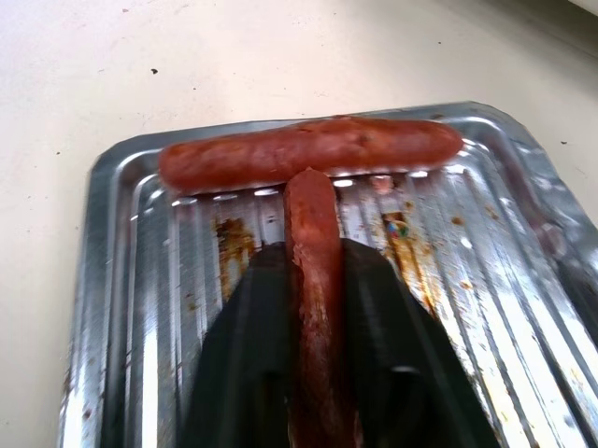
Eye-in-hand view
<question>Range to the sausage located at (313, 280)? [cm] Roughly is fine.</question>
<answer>8 cm</answer>
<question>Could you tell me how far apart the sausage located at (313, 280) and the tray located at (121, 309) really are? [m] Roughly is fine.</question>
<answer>0.06 m</answer>
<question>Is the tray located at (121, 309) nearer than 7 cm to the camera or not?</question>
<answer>no</answer>
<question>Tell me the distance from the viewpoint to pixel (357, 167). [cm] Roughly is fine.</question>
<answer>12 cm</answer>
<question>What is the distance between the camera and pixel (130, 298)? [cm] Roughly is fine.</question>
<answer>11 cm</answer>
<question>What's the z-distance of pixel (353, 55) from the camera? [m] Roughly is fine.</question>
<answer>0.17 m</answer>
